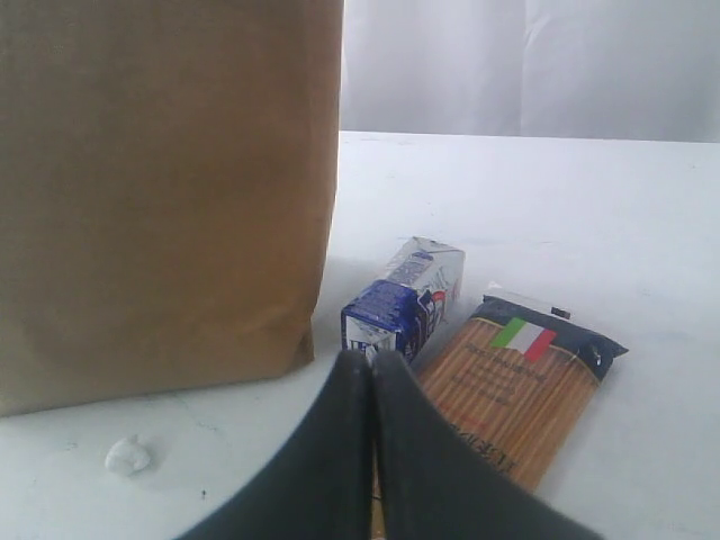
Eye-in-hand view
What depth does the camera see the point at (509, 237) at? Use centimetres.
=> 49.0 centimetres.
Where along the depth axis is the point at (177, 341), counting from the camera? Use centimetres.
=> 33.0 centimetres.
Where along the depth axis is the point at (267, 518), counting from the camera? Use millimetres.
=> 62 millimetres.
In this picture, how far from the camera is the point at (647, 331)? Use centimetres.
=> 37.8 centimetres.
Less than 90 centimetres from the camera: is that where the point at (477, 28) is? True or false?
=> True.
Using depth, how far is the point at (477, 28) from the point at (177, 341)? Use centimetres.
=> 55.6 centimetres.
